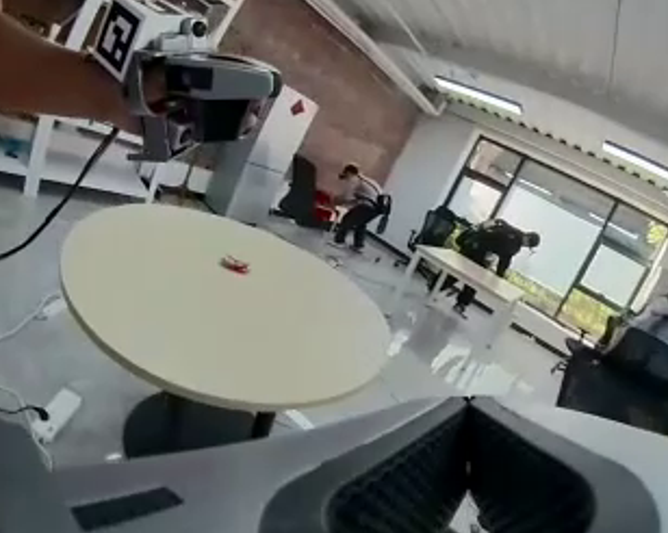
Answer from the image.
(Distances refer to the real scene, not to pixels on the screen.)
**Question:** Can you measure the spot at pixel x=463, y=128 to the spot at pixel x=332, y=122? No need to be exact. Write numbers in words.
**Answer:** Two hundred twelve centimetres

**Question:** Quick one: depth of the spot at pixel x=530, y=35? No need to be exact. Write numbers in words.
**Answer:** Two hundred fourteen centimetres

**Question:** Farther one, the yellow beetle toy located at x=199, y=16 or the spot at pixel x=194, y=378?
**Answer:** Yellow beetle toy not visible

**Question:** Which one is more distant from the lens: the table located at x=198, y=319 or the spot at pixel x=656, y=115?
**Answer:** The spot at pixel x=656, y=115

